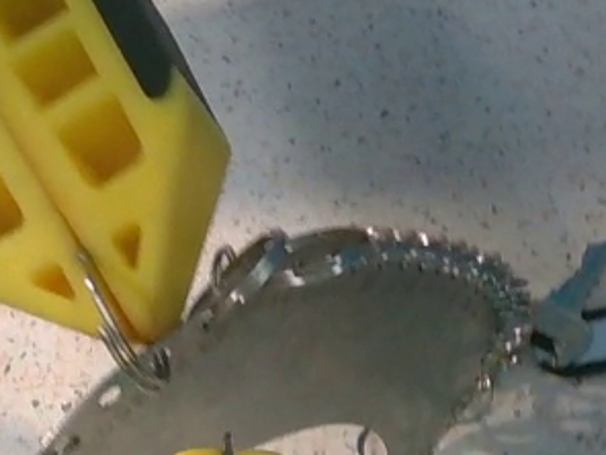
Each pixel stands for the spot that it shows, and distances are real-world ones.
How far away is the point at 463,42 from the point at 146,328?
0.270 meters

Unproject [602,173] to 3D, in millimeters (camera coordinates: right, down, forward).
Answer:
(110, -20, 306)

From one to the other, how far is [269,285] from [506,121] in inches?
8.72

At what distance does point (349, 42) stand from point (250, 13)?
2.11 inches

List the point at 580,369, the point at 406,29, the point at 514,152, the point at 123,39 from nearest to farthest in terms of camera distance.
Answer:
the point at 123,39
the point at 580,369
the point at 514,152
the point at 406,29

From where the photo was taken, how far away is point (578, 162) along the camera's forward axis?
311 mm

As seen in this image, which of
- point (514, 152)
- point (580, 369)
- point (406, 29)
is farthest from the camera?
point (406, 29)

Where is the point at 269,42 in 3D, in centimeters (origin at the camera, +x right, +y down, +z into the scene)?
(-1.6, -8.6, 37.1)

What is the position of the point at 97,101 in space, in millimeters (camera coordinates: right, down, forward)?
(-29, -18, 110)

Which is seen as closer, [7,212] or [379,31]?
[7,212]

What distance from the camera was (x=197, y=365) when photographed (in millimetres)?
130

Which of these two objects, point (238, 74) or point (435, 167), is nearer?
point (435, 167)

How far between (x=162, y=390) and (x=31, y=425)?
0.179 m

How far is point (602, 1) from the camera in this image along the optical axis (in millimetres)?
352

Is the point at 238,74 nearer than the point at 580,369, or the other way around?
the point at 580,369

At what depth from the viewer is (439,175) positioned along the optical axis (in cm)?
31.7

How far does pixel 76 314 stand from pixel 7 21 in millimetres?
44

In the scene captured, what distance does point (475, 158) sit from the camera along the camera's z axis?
1.044 ft

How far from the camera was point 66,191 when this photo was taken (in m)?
0.112

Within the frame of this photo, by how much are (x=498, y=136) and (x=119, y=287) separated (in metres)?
0.236

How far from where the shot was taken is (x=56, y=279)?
0.374 ft

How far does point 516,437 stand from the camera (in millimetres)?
260

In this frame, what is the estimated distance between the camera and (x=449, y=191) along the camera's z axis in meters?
0.312
